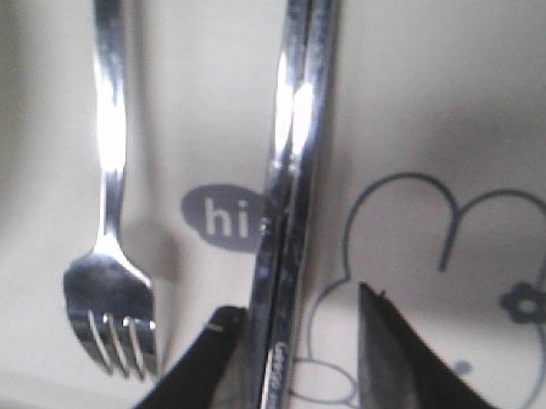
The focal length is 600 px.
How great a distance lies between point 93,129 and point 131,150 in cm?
1.0

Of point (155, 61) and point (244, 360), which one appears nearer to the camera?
point (244, 360)

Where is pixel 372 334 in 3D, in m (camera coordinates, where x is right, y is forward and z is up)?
(0.017, 0.101, -0.022)

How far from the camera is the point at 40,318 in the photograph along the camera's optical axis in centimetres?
17.6

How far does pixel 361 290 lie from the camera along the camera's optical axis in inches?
5.78

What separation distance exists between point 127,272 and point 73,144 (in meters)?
0.04

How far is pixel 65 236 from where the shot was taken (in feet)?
0.53

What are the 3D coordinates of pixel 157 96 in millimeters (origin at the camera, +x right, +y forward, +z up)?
(-27, 142, 25)

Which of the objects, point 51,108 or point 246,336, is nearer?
point 246,336

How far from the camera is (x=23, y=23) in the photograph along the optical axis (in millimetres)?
142

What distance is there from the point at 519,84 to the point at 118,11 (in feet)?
0.29

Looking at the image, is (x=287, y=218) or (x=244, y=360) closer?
(x=244, y=360)

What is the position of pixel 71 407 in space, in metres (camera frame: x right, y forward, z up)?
(-0.060, 0.186, -0.061)

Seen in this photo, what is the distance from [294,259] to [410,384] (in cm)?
6.7

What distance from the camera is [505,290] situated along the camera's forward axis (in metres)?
0.14

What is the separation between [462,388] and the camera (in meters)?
0.08

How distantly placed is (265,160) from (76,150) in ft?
0.16

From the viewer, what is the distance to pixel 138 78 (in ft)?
0.46

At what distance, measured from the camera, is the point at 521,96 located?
0.12 meters

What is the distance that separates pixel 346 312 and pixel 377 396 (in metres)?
0.06

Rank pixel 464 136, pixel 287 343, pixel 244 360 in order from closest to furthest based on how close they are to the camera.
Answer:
pixel 244 360 → pixel 464 136 → pixel 287 343

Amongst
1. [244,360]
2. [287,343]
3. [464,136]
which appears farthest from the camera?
[287,343]

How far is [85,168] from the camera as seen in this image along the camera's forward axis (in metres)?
0.15
